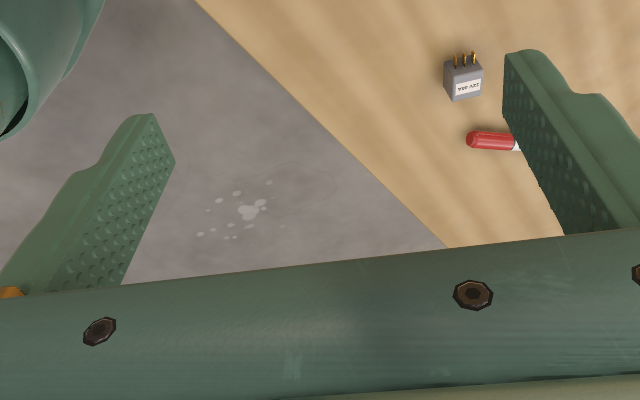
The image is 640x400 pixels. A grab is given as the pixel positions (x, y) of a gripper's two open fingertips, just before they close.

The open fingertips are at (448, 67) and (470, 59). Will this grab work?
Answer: No

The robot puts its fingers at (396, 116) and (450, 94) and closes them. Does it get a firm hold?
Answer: No

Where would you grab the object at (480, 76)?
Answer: [[432, 75], [487, 61]]

